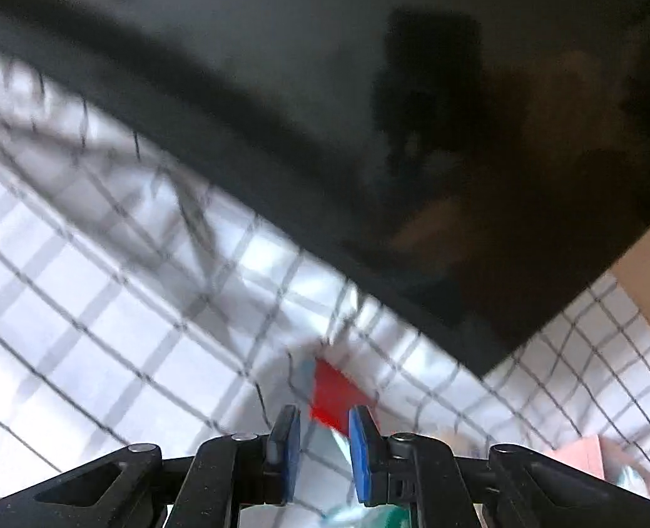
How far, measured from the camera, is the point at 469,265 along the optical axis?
1.021ft

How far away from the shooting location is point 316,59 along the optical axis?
0.263 meters

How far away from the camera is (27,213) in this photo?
0.255 metres

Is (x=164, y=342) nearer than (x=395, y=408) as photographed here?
Yes

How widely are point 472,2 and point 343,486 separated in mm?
323

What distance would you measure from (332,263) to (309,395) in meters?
0.098

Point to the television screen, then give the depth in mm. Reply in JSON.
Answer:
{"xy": [446, 109], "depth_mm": 262}

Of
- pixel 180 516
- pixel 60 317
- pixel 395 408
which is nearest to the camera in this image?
pixel 180 516

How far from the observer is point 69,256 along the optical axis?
0.257 meters

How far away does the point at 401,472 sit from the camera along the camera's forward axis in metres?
0.096

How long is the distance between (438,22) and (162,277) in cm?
22.5

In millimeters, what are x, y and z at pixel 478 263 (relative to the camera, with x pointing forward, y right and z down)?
(309, 104, -1)

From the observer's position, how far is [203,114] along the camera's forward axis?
0.293 m

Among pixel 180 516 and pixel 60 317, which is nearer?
pixel 180 516

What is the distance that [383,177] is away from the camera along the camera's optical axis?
29.4 centimetres

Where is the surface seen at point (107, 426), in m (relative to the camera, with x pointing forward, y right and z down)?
(0.218, -0.115, 0.084)

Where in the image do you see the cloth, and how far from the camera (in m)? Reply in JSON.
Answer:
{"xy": [27, 265], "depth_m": 0.241}

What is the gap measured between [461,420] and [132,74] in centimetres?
40.2

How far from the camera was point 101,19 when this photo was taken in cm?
26.4
